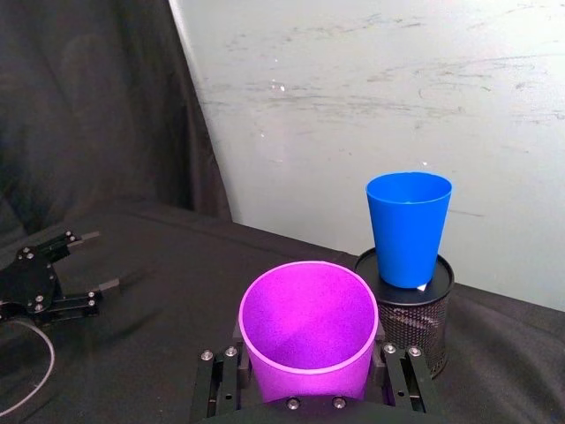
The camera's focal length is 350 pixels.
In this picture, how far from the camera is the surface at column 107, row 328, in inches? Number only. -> 16.9
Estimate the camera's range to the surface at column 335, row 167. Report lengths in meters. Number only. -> 0.774
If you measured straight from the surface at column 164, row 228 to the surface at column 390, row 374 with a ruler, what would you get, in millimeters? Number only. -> 582
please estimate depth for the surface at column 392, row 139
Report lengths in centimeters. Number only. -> 65.8
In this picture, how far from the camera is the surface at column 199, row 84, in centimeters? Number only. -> 92.9
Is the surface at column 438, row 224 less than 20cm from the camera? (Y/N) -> N
